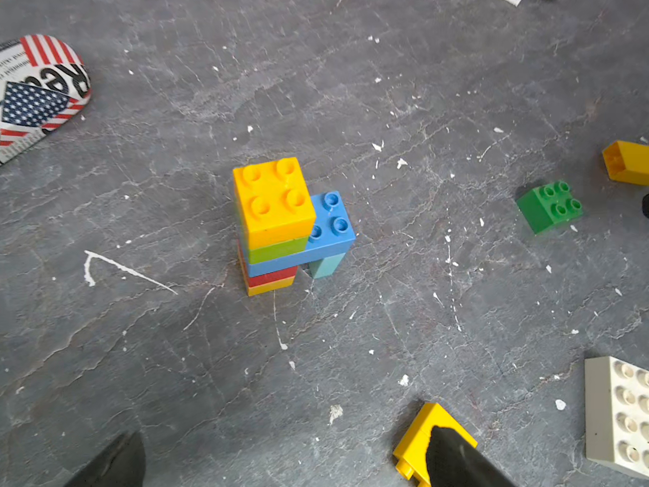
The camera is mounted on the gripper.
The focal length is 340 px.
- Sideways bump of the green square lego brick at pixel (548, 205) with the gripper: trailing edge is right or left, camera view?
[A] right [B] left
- [B]
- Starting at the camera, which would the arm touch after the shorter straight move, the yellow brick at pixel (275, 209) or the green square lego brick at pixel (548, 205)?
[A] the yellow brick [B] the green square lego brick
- [A]
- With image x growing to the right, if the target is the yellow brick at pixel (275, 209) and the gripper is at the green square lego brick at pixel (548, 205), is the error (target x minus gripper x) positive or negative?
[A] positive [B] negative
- [B]
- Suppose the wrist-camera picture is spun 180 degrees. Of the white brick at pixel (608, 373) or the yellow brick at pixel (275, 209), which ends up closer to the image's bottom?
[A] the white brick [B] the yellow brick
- [B]
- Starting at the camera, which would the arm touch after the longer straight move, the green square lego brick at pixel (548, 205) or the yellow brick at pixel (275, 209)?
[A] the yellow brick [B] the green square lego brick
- [B]
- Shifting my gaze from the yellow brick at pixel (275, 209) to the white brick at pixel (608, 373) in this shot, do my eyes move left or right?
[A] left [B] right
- [B]
